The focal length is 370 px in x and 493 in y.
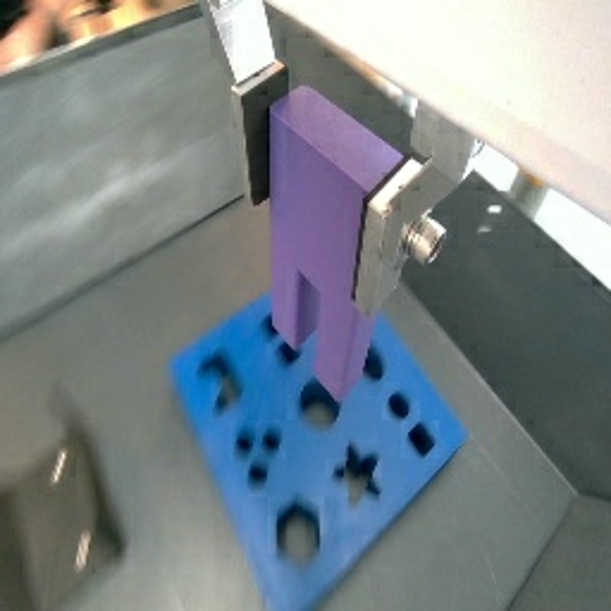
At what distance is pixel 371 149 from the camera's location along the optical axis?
0.411 ft

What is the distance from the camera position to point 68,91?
1.592 ft

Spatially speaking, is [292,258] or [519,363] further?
[519,363]

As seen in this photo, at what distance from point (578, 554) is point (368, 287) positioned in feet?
1.252

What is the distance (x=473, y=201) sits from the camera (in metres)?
0.422

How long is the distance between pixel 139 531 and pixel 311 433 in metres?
0.189

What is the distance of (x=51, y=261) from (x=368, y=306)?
1.637ft

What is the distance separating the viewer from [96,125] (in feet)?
1.640

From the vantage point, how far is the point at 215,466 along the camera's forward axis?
0.355 m

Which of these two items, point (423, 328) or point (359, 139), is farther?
point (423, 328)

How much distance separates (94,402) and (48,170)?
0.237 metres

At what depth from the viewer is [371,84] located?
1.585 feet

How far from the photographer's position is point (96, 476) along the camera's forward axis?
0.373 metres

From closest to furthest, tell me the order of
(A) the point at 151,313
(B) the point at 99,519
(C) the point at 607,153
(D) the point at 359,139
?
(C) the point at 607,153, (D) the point at 359,139, (B) the point at 99,519, (A) the point at 151,313

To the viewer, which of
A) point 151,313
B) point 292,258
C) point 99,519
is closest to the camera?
point 292,258

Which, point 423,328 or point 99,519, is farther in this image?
point 423,328

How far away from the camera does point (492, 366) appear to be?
1.464 ft

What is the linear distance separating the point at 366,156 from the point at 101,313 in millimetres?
464

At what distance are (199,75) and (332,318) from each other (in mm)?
506

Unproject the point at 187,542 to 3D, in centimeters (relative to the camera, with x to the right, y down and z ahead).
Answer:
(-11.1, 17.8, 37.0)

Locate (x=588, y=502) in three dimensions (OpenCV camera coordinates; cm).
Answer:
(30.1, 15.4, 38.4)

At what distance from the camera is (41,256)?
47.9cm

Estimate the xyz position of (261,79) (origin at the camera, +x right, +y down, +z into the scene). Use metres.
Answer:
(-0.013, -0.059, 0.128)
